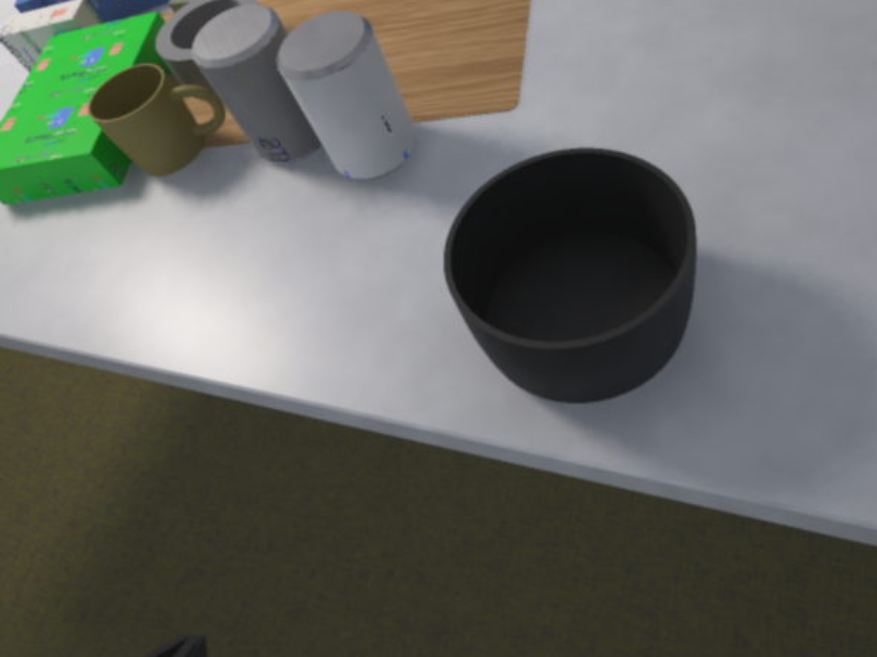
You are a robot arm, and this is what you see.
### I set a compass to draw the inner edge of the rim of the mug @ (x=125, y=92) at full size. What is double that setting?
6.9 centimetres.

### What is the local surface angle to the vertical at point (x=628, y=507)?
90°.

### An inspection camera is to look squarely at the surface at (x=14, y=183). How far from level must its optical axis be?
0°.

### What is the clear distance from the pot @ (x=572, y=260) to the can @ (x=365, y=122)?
13.8 centimetres.

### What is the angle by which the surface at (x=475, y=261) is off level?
87°.

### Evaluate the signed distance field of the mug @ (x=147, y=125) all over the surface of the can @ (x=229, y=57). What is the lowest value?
1.9 centimetres.

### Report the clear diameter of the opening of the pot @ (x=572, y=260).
13.5 centimetres.

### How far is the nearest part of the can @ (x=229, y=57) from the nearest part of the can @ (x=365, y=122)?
1.5 centimetres.

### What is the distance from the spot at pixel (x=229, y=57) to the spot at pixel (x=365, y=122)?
11.3 centimetres.

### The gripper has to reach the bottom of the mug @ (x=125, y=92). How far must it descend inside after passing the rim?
6.7 centimetres.

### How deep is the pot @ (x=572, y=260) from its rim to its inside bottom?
7.2 centimetres.

